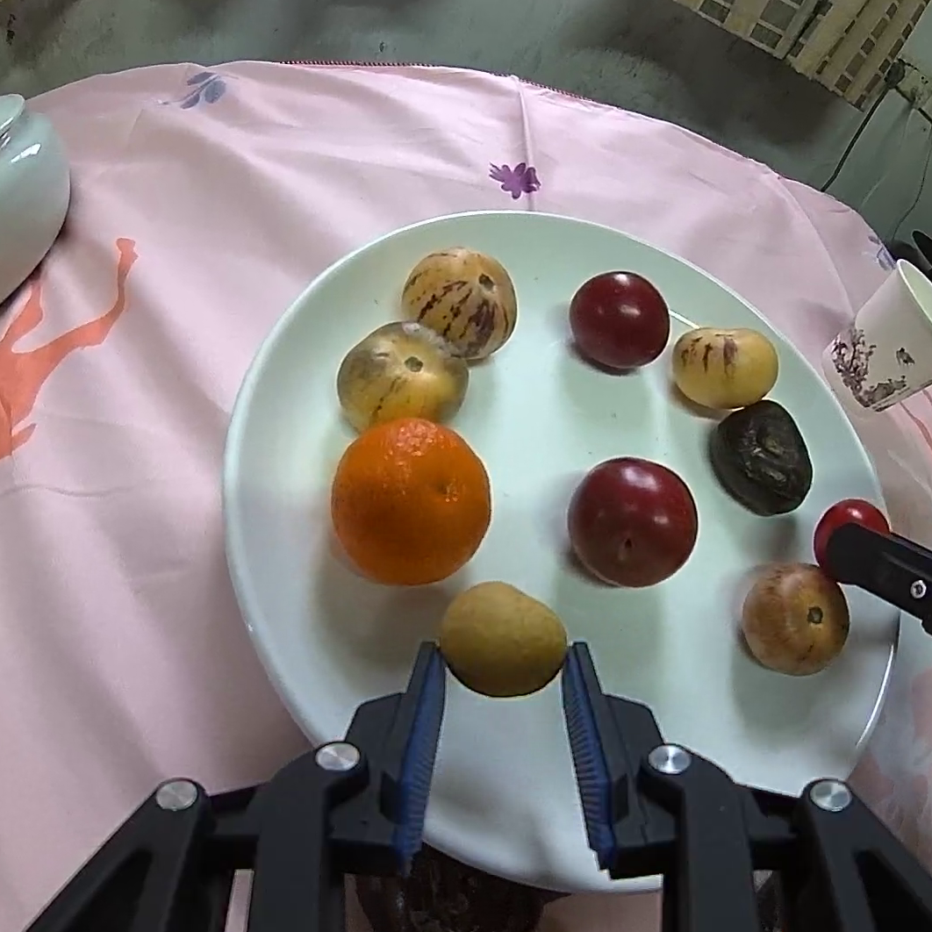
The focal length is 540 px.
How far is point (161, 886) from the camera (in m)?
0.044
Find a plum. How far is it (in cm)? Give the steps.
Pixel: (631, 520)
Endpoints: (567, 523), (698, 523)
Size in pixels = 698 - 567 = 131 px
Real size ≈ 4.0 cm
Depth = focal length * real size / size in pixels = 540 * 4.0 / 131 = 16.5 cm
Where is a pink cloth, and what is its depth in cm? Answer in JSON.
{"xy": [63, 577], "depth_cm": 12.9}
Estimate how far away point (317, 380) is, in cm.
16.3
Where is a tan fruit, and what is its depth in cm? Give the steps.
Pixel: (502, 639)
Endpoints: (474, 692), (528, 595)
Size in pixels = sqrt((528 - 474)^2 + (692 - 595)^2) = 111 px
Real size ≈ 2.5 cm
Depth = focal length * real size / size in pixels = 540 * 2.5 / 111 = 12.2 cm
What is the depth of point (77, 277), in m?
0.170
